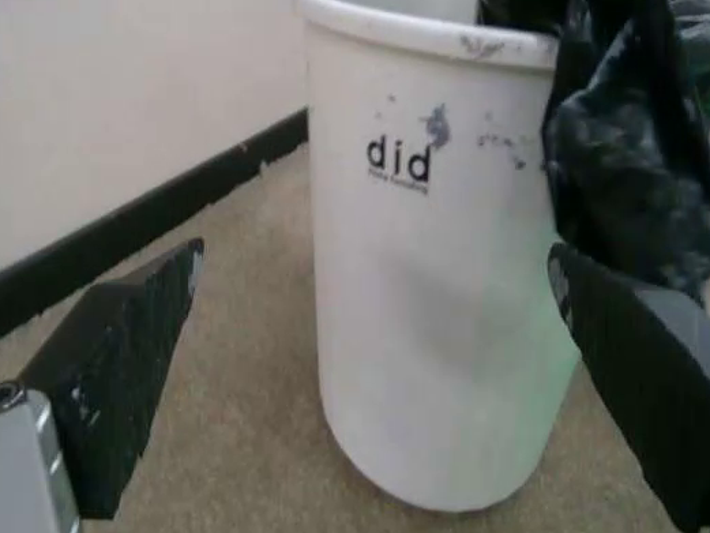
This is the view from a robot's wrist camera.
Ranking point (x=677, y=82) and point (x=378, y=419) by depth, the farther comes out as point (x=378, y=419).
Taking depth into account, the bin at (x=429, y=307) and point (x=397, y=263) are 3 centimetres apart.
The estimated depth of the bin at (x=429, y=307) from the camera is 27 centimetres.
